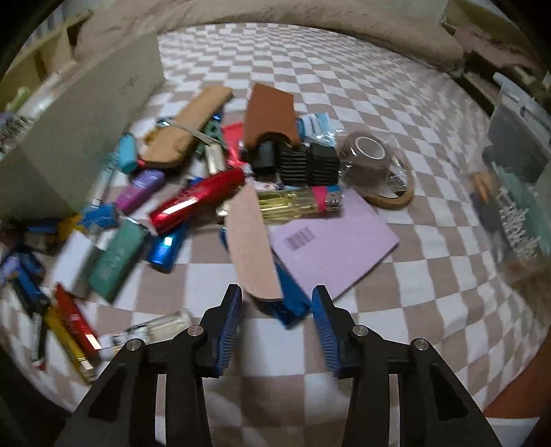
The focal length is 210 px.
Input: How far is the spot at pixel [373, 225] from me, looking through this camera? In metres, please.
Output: 0.164 m
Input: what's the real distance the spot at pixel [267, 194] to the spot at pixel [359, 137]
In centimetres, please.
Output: 10.2 cm
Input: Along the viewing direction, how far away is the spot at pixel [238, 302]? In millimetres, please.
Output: 106 mm
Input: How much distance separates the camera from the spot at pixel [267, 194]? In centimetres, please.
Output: 16.5 cm
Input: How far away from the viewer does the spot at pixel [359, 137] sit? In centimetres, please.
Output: 17.0 cm
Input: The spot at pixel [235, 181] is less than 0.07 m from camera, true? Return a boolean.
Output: false
